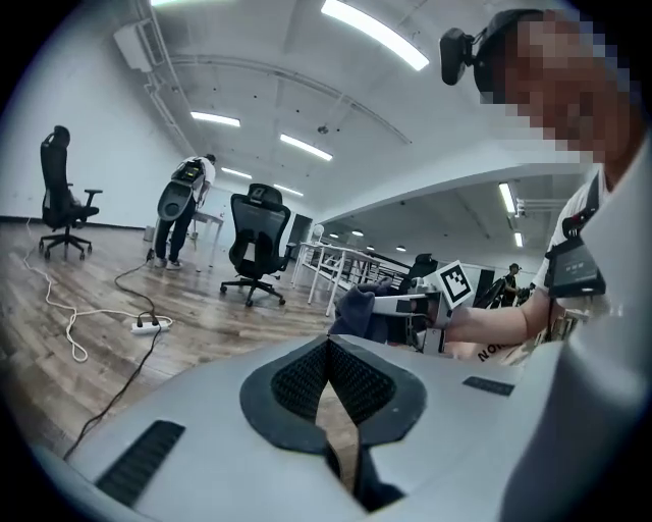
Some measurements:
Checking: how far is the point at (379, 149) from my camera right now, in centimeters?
297.6

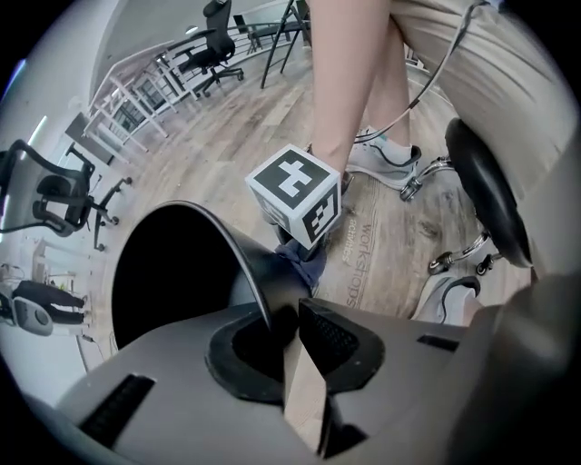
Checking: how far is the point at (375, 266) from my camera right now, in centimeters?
27.7

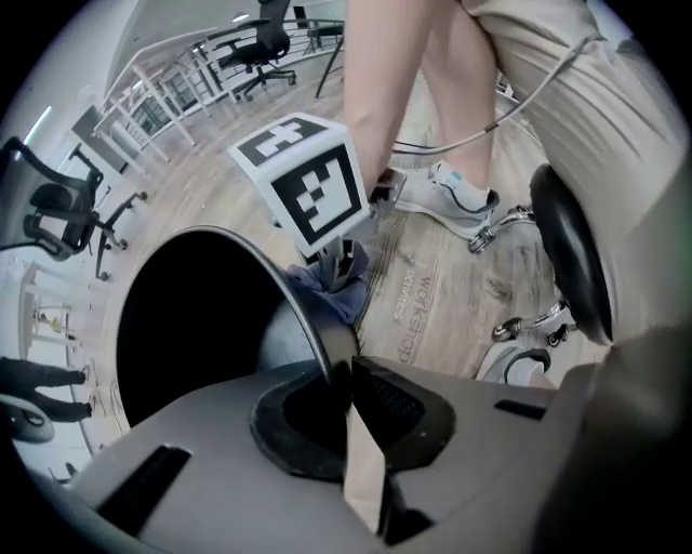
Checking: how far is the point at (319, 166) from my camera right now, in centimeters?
8.3

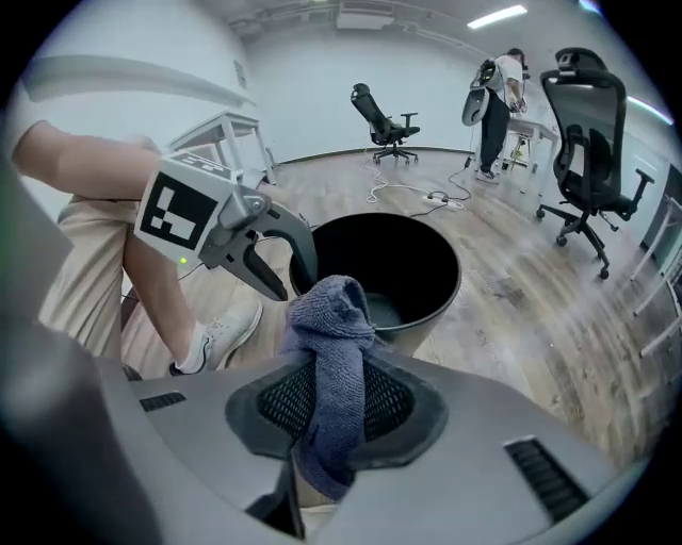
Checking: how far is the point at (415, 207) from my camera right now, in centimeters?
84.4

